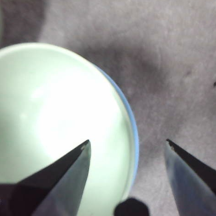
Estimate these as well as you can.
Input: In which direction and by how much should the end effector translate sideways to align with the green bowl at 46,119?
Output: 76 millimetres left, roughly.
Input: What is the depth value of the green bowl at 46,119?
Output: Close to 195 millimetres.
